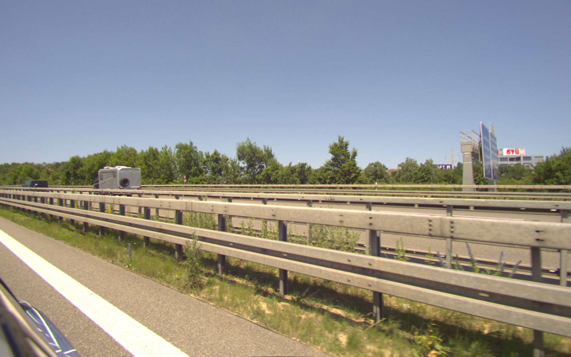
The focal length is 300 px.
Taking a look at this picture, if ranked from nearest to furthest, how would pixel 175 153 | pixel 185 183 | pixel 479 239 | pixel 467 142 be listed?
pixel 479 239 → pixel 467 142 → pixel 185 183 → pixel 175 153

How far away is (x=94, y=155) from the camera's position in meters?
64.8

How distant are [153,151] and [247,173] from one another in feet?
63.9

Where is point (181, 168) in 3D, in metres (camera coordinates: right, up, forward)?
(-15.19, 1.39, 45.48)

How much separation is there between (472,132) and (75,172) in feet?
237

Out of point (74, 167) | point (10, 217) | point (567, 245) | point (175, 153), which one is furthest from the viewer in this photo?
point (74, 167)

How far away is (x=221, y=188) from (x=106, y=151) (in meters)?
40.2

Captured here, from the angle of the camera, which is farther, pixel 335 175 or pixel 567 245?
pixel 335 175

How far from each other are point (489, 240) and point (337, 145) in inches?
1037

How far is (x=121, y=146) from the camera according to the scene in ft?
199

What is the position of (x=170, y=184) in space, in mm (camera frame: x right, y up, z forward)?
(-16873, -956, 45269)

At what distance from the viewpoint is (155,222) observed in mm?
11279

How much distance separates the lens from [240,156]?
35.2m

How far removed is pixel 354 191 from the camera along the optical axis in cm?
2367

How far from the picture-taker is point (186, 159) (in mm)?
43003

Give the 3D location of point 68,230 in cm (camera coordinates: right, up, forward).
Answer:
(-688, -166, 961)

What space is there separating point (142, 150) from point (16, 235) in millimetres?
47233

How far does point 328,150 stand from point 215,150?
19080 millimetres

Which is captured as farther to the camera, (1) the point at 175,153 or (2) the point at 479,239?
(1) the point at 175,153

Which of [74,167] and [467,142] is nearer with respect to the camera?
[467,142]

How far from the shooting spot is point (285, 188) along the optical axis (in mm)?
31672

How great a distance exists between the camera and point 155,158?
48.0m

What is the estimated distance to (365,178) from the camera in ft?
88.2
